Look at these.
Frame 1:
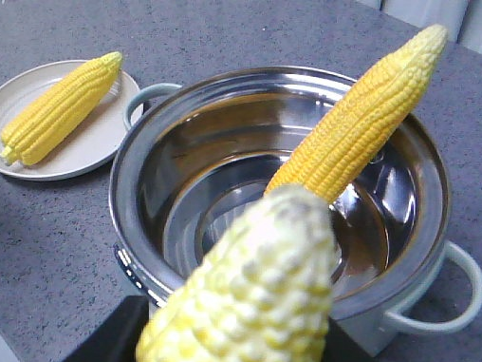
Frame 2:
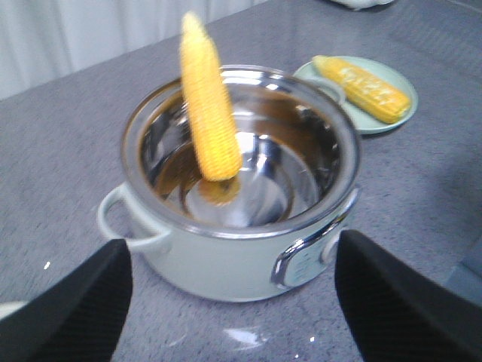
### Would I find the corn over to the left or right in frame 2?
right

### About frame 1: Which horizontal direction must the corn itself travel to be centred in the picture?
right

